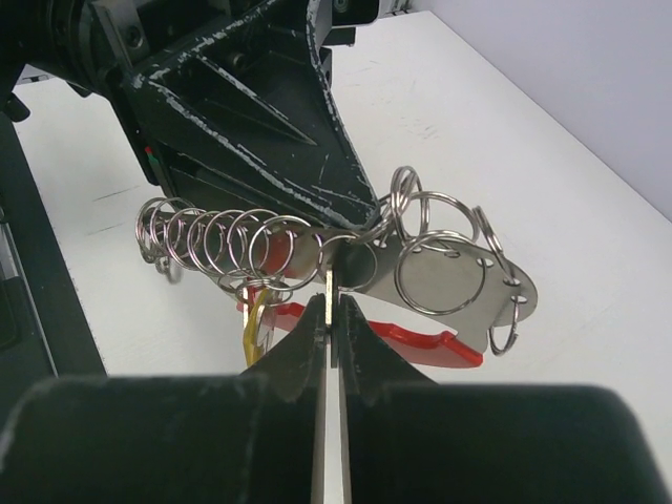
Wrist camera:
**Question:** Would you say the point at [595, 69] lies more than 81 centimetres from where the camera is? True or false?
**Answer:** false

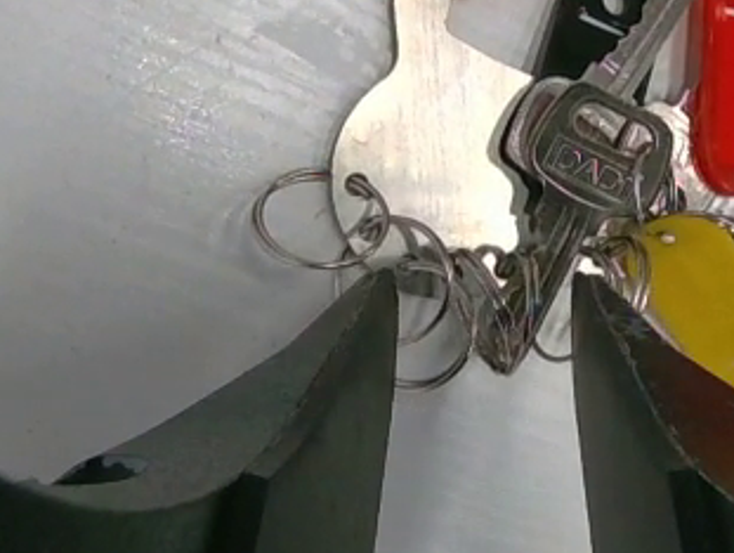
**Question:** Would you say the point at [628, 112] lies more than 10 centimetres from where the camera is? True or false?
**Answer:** true

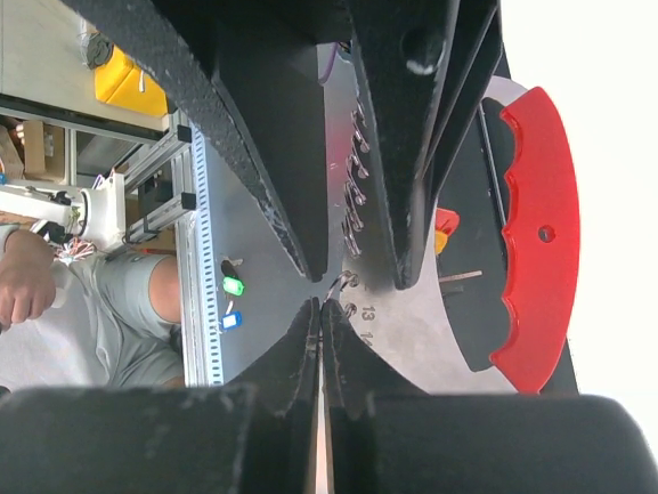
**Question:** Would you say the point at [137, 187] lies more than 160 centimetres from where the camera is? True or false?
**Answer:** false

